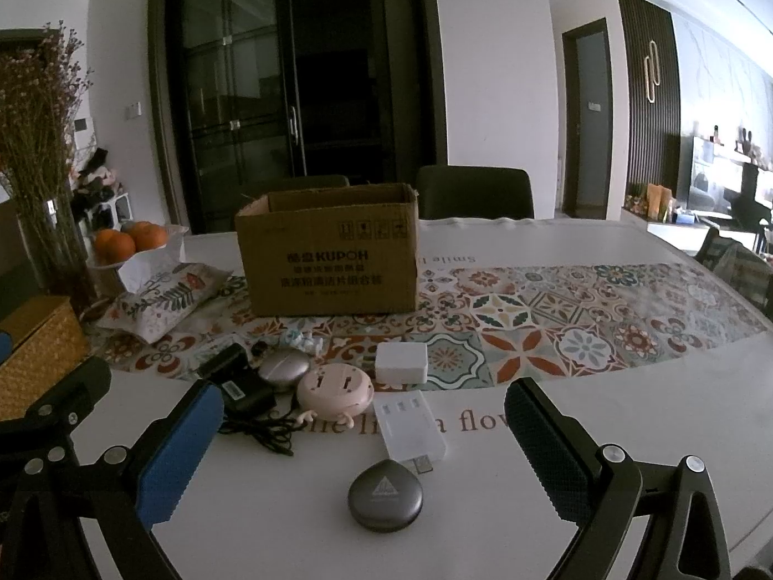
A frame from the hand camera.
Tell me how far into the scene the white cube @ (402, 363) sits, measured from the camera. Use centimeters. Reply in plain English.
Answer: It's roughly 34 cm from the lens.
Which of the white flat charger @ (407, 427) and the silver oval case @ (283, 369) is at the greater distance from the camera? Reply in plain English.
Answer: That's the silver oval case.
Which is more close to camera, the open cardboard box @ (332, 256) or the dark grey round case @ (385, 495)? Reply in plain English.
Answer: Pretty sure it's the dark grey round case.
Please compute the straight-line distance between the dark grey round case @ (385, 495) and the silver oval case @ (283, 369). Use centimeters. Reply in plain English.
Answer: 17 cm
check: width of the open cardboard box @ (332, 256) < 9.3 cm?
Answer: no
